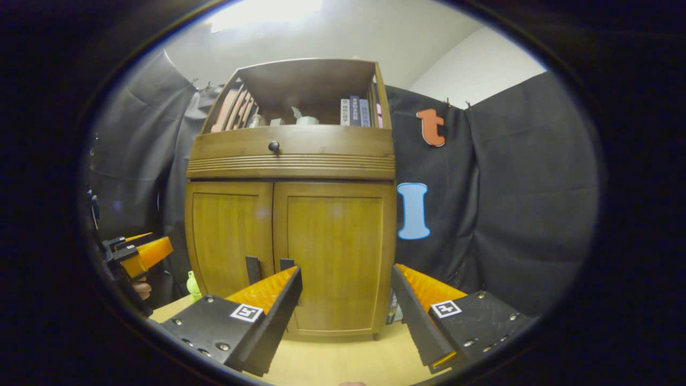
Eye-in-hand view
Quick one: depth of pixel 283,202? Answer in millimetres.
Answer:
372
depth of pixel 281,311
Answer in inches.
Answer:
3.2
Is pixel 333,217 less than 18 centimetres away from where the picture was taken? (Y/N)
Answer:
N
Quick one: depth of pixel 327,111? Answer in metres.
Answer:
0.779
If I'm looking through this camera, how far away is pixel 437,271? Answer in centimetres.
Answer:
75.5
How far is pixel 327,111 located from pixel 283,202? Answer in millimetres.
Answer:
657
